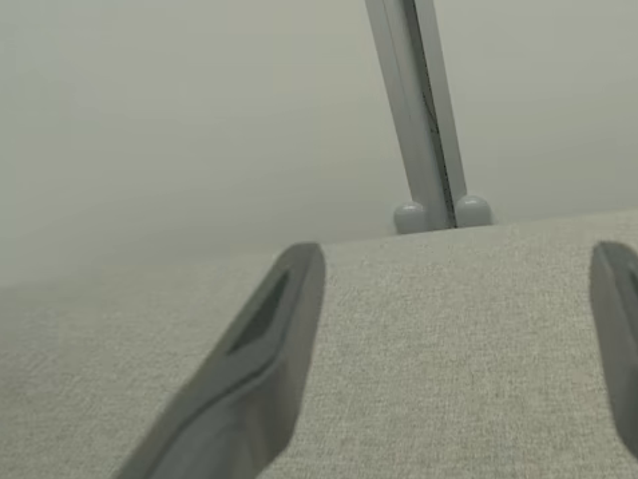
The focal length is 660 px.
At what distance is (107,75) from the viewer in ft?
2.537

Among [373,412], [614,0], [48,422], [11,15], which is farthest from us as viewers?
[11,15]

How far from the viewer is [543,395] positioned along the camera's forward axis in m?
0.246

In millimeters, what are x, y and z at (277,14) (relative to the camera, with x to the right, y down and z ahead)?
(-43, -232, 686)

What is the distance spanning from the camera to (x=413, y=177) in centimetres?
74.4

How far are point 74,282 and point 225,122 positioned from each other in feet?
1.068

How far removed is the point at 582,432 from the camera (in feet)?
0.737

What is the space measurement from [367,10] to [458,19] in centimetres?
9.3

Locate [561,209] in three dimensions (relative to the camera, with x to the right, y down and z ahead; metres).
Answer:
(0.268, -0.033, 0.708)

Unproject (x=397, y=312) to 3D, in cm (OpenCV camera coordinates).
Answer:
(3.9, 3.6, 33.1)

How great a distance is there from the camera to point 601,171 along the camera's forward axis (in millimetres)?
674

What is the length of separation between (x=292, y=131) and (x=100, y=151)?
235 millimetres

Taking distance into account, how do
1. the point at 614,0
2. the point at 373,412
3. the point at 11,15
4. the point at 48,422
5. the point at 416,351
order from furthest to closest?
1. the point at 11,15
2. the point at 614,0
3. the point at 48,422
4. the point at 416,351
5. the point at 373,412

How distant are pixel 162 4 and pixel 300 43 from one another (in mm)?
147

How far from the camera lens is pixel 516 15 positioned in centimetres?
61.8

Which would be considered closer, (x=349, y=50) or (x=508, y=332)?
(x=508, y=332)

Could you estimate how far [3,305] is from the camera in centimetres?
48.2

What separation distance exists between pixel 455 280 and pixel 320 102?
0.418 metres

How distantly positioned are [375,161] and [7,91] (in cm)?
42.7

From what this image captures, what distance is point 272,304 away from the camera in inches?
3.73

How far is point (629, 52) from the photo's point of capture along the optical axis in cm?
60.5

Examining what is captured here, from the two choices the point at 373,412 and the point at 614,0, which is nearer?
the point at 373,412

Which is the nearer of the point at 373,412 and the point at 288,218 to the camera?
the point at 373,412
